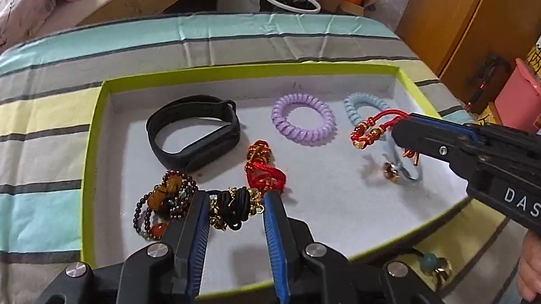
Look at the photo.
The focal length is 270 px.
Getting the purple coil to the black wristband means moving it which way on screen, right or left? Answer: left
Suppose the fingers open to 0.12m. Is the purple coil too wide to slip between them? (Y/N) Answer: N
